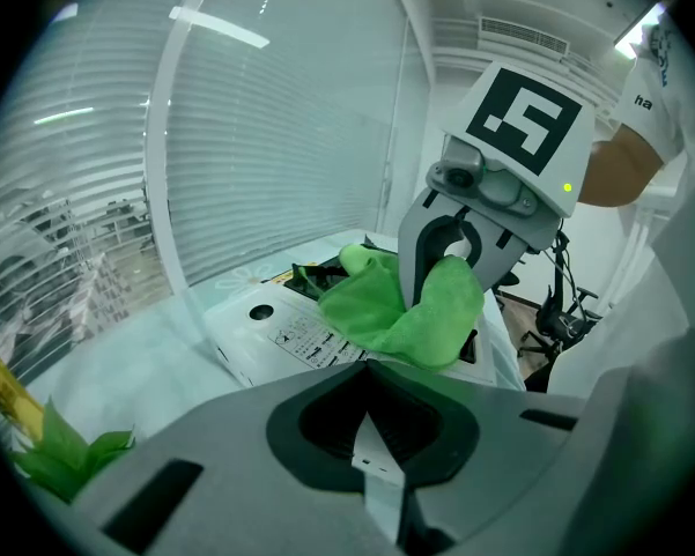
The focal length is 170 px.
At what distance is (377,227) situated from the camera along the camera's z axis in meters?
1.230

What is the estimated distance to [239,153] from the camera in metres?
0.317

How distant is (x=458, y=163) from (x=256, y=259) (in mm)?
491

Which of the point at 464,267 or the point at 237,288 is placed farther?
the point at 237,288

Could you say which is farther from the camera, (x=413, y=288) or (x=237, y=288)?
(x=237, y=288)

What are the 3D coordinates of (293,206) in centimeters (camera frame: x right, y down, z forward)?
(-17.5, -22.7, 52.3)

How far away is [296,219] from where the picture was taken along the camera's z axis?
0.557 meters

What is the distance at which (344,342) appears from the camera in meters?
0.134

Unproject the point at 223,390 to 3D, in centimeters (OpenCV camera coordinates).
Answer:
(-13.5, 12.1, 15.0)

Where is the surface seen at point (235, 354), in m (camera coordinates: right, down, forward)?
(-0.091, 0.062, 0.123)

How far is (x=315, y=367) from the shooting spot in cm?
11.3

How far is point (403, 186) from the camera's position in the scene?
1.610m

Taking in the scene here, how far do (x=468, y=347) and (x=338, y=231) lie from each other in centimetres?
74.5

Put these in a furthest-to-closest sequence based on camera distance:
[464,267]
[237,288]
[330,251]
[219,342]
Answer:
1. [330,251]
2. [237,288]
3. [219,342]
4. [464,267]

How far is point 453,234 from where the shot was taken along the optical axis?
131mm

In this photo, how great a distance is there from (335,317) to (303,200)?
51.8cm

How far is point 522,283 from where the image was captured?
5.486 ft

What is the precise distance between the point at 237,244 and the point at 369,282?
40.6 cm

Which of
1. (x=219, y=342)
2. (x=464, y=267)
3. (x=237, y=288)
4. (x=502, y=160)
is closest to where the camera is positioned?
(x=502, y=160)

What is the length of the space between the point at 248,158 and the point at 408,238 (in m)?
0.433

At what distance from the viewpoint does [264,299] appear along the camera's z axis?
0.573 feet

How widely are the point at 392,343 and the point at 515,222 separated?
4.67 inches

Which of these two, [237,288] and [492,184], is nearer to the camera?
[492,184]
